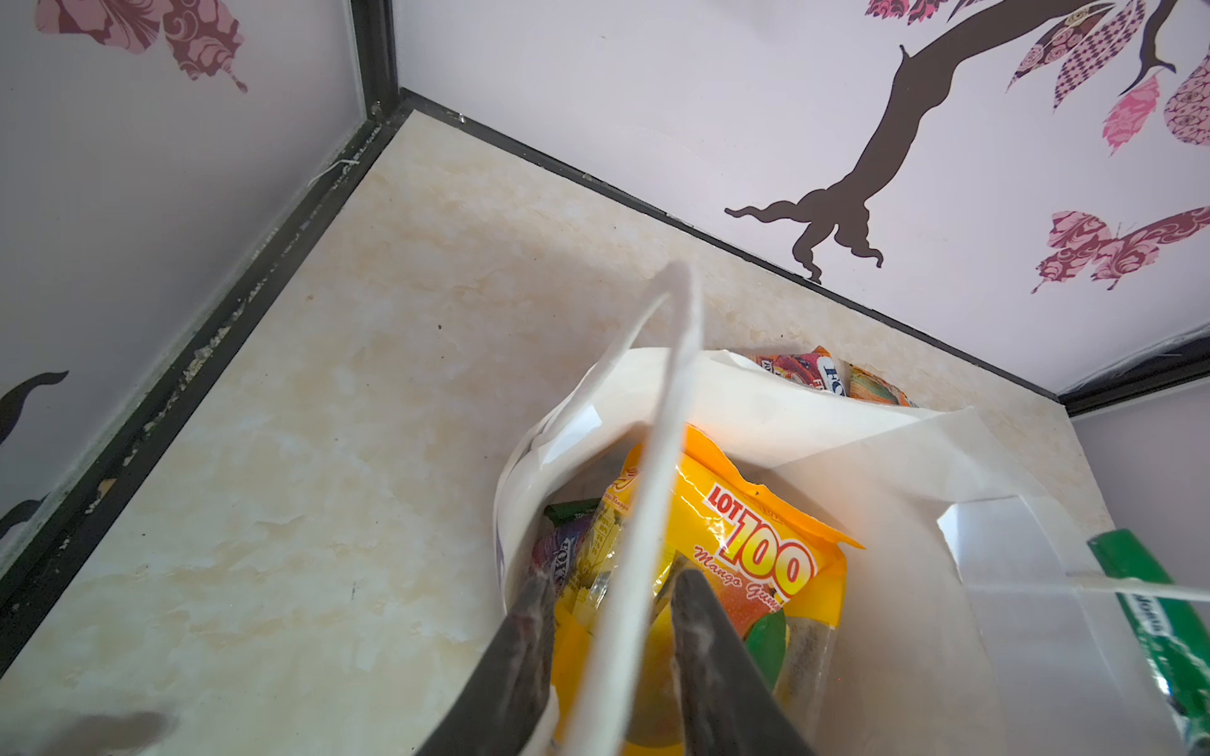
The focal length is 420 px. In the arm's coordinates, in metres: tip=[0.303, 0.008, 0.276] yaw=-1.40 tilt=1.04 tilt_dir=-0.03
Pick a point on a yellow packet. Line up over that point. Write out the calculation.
Yellow packet: pixel (754, 544)
Going straight down, the gripper lands at: (492, 625)
Gap right in the picture ≈ 0.097 m
Gap up in the picture ≈ 0.027 m
Picture right, in the arm's axes = (cos(yaw), sin(yaw)) = (cos(-1.40), sin(-1.40)) = (0.170, -0.985)
Picture up, in the arm's axes = (-sin(yaw), cos(yaw)) = (0.985, 0.170)
Move = gap right · picture right + gap up · picture up = 0.097 · (0.170, -0.985) + 0.027 · (0.985, 0.170) = (0.043, -0.091) m
Target = tip + move = (0.303, 0.008) + (0.043, -0.091) = (0.346, -0.083) m
Length of the move = √(0.043² + (-0.091)²) = 0.101 m
Lined up already (within 0.02 m)? 0.101 ≥ 0.02, so no
